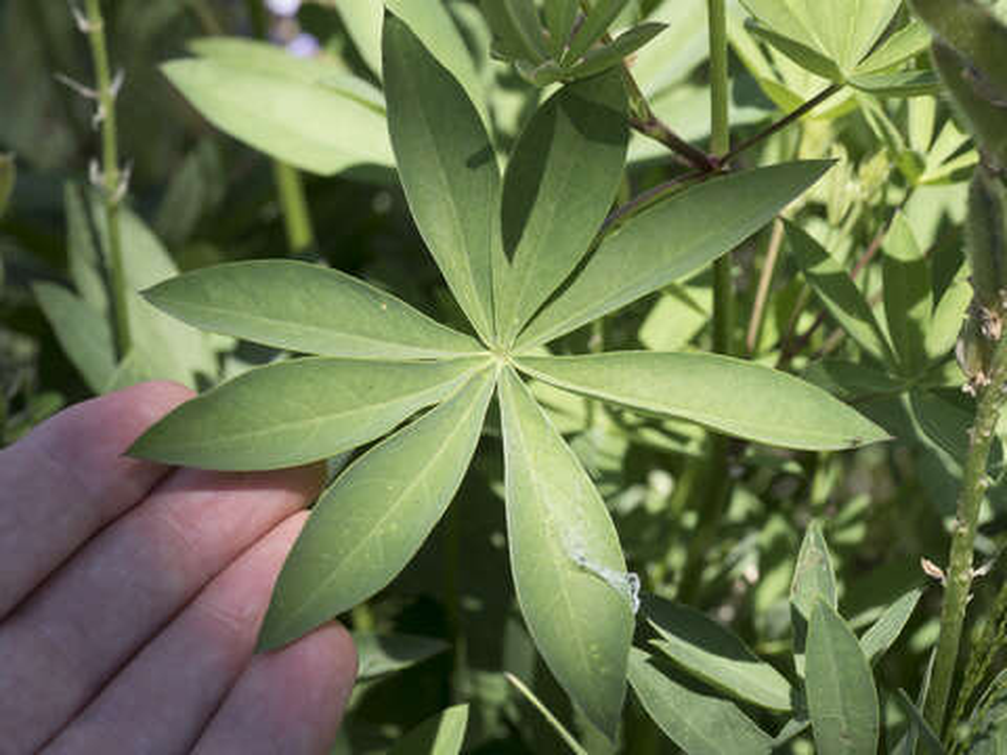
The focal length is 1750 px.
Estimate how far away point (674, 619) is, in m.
0.262
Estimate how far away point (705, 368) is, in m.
0.247
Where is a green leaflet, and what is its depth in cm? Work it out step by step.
Location: (563, 558)
Edge pixels: (508, 370), (613, 735)
Apparent span = sqrt((613 - 508)^2 + (735 - 370)^2) = 380 px
True span: about 5.2 cm
Depth = focal length * true span / apparent span = 1750 * 5.2 / 380 = 23.9 cm
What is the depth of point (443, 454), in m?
0.249
